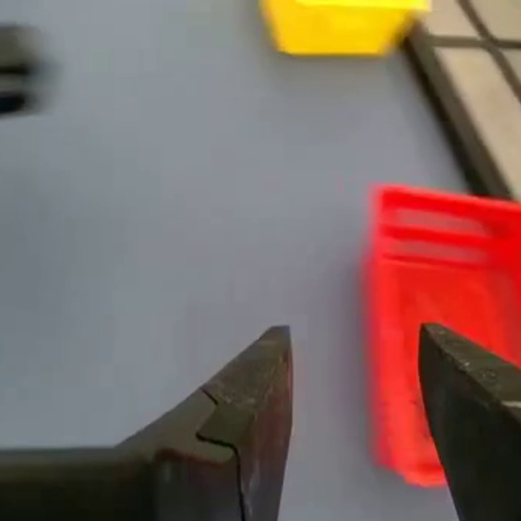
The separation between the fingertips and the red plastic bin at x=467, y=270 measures 23.6 cm.
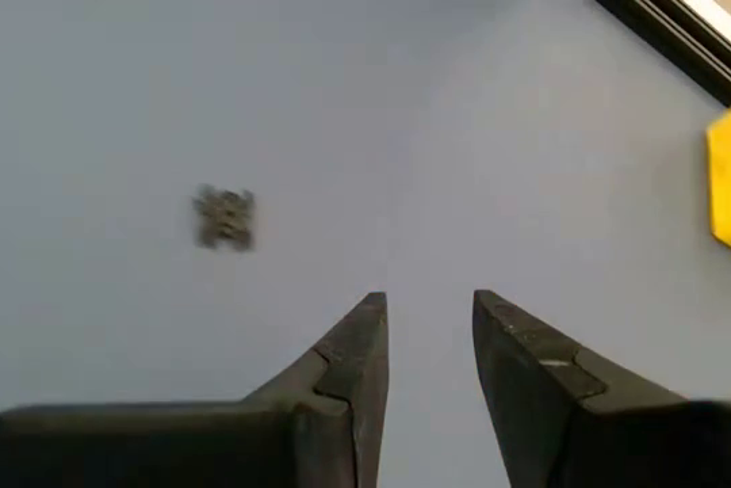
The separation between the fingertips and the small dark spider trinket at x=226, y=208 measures 12.7 cm.
